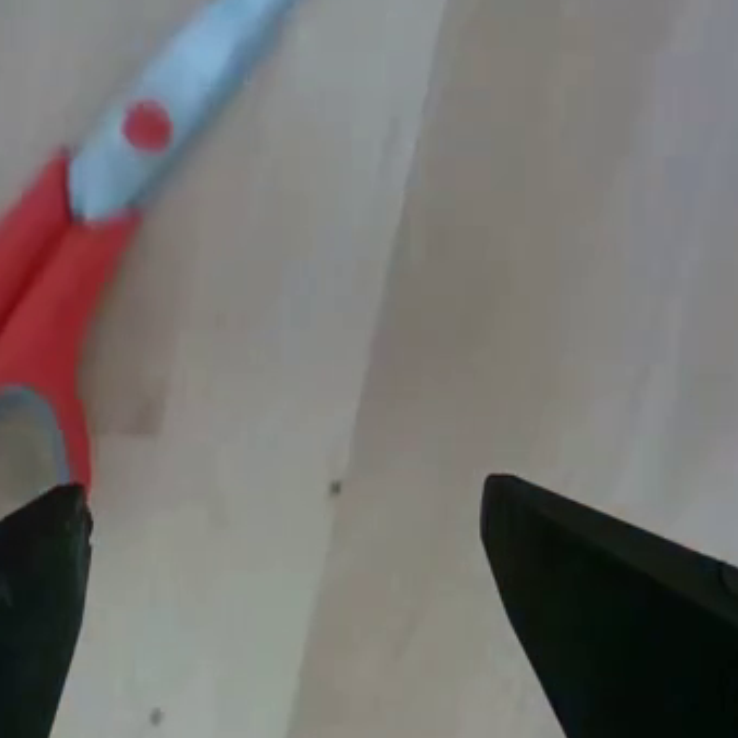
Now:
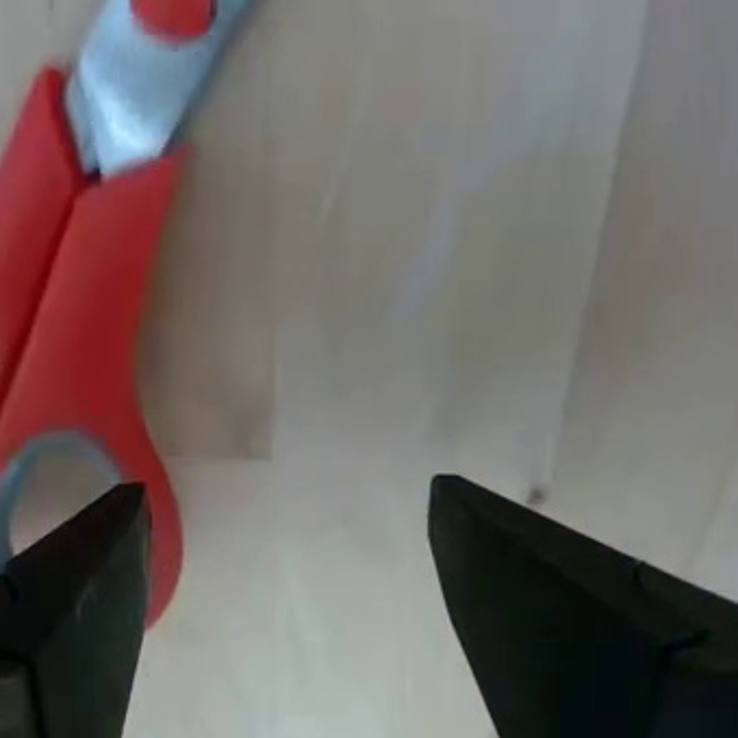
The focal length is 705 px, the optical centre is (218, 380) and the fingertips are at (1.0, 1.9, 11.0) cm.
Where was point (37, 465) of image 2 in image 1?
out of view
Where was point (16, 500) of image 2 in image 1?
out of view
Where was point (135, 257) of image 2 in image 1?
[93, 283]
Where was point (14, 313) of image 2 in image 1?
[0, 303]
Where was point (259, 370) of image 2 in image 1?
[162, 367]
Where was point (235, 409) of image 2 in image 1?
[142, 397]
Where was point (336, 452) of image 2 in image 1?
[209, 438]
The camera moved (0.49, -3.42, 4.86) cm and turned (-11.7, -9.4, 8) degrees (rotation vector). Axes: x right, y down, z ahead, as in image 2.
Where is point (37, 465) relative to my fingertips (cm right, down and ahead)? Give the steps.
Same point in image 1: out of view, so can't triangulate
Depth by eye ≈ 11.6 cm
Right of the camera = (x − centre x) × depth / focal length = (37 − 218) × 11.6 / 705 = -3.0 cm
Down from the camera = (y − centre y) × depth / focal length = (465 − 380) × 11.6 / 705 = 1.4 cm
Offset = (right, down, depth) − fingertips = (-3.0, 1.4, 11.6) − (1.0, 1.9, 11.0) = (-4.0, -0.5, 0.6) cm
If I closed now, would that point be between the fingertips? maybe
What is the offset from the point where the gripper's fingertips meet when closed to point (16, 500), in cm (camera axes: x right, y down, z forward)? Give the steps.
Same point in image 1: out of view, so can't triangulate
Depth by eye ≈ 11.4 cm
Right of the camera = (x − centre x) × depth / focal length = (16 − 218) × 11.4 / 705 = -3.3 cm
Down from the camera = (y − centre y) × depth / focal length = (500 − 380) × 11.4 / 705 = 1.9 cm
Offset = (right, down, depth) − fingertips = (-3.3, 1.9, 11.4) − (1.0, 1.9, 11.0) = (-4.3, 0.0, 0.4) cm
If I closed now, would that point be between the fingertips? maybe
